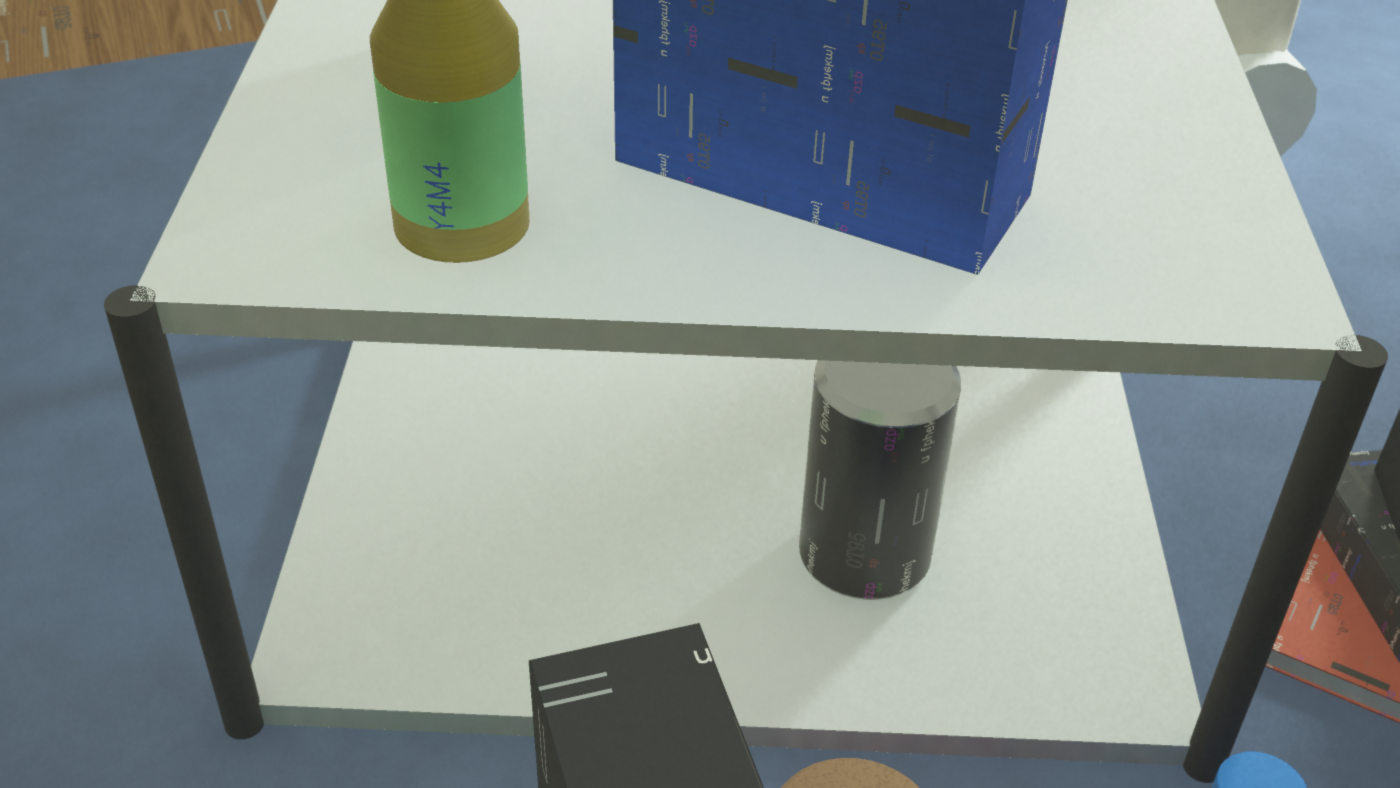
- Estimate how far from the lens the can @ (876,474) is.
- 72.0 cm
- Estimate, in the real 3D scene, the distance from pixel (873,691) to the can @ (876,474).
- 10.3 cm
- Along the viewing direction, how far away is pixel (505,552)?
- 79.9 cm
- Is pixel (1099,190) less than 35 cm out from the lens? Write 1 for yes and 0 for no.
- 0
- How far away does pixel (1132,94) sit from the point where this was shot?
- 69.4 cm
